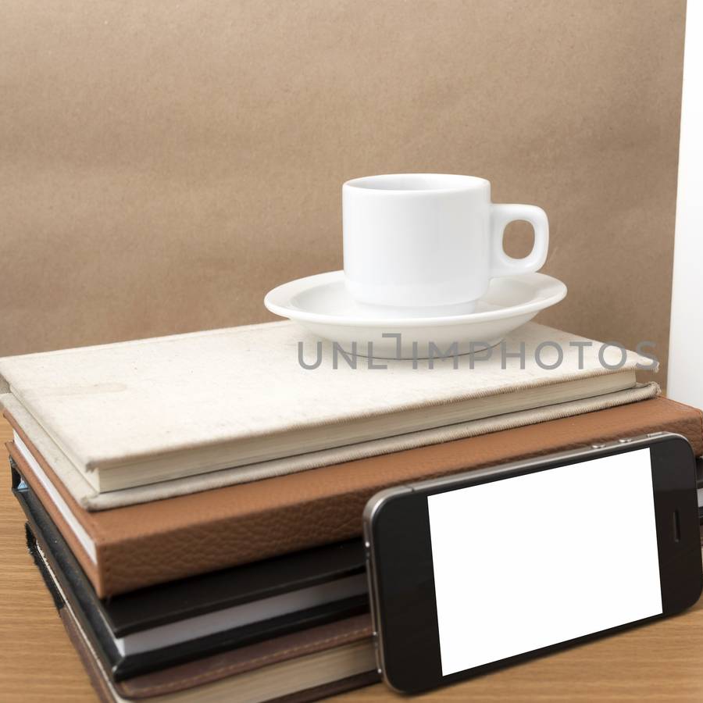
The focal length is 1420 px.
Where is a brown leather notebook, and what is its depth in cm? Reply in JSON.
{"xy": [301, 498], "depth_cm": 46.4}
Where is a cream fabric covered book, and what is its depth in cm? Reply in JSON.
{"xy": [274, 401], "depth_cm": 51.1}
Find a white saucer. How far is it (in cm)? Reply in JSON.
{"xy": [422, 332], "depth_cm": 54.9}
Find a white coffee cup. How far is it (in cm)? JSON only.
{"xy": [430, 241], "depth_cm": 55.4}
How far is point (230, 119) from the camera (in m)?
0.753
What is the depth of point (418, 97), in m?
0.754
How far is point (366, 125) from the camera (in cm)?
75.7
